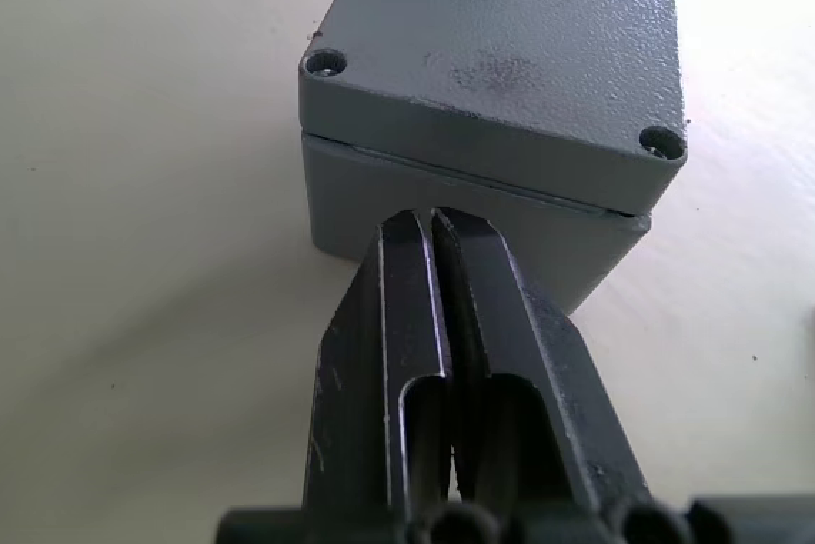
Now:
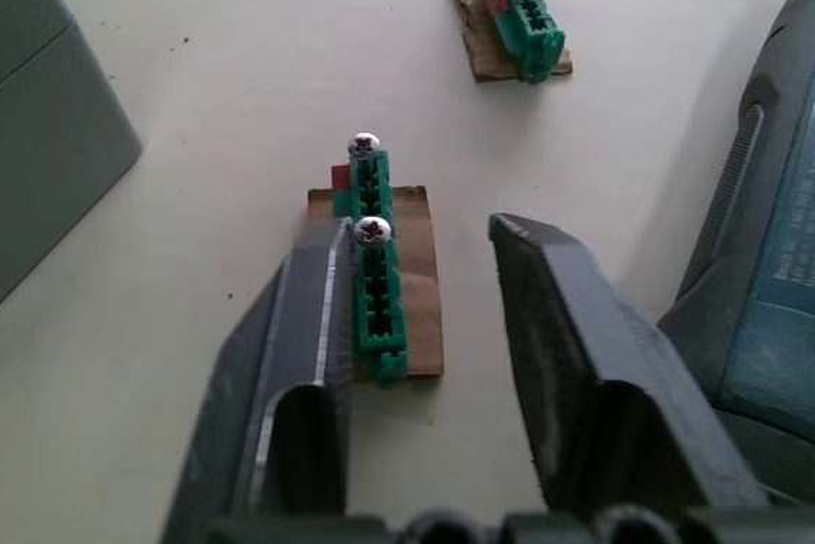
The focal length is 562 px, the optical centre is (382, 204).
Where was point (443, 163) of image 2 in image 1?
out of view
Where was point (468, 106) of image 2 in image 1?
out of view
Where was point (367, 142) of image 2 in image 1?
out of view
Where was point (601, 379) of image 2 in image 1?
on the gripper
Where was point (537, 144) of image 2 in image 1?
out of view
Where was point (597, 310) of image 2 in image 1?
on the gripper
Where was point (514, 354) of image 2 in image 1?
on the gripper
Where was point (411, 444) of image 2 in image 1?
out of view
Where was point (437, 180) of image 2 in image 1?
out of view
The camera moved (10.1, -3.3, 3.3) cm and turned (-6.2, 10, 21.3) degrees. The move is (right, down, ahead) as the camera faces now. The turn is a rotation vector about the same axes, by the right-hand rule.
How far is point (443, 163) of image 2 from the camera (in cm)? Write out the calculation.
In image 1: out of view, so can't triangulate
Depth by eye ~ 13.5 cm
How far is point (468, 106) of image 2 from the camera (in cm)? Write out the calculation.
In image 1: out of view, so can't triangulate
Depth by eye ~ 14.6 cm
